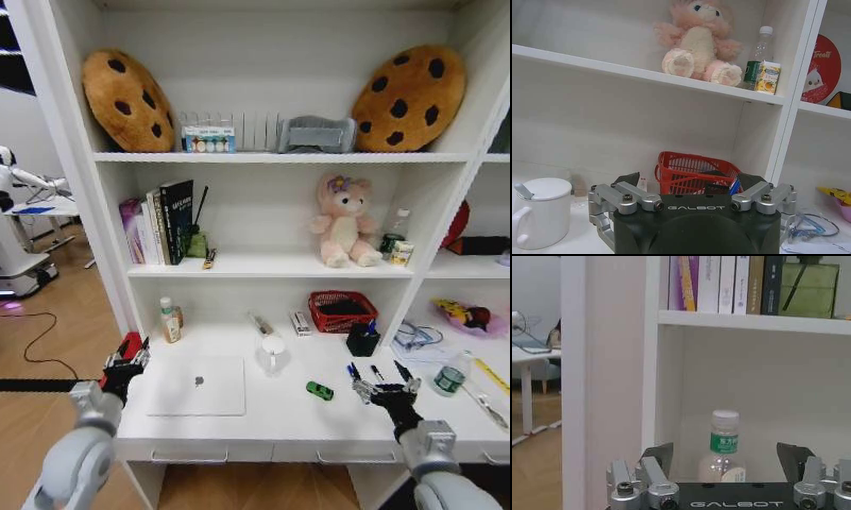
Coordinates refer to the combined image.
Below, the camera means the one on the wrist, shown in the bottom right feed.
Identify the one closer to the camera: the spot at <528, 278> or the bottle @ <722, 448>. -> The bottle @ <722, 448>
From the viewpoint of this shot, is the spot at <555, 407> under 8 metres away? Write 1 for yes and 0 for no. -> 1
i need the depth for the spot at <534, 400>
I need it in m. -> About 4.38 metres
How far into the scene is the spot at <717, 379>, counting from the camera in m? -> About 0.69 metres
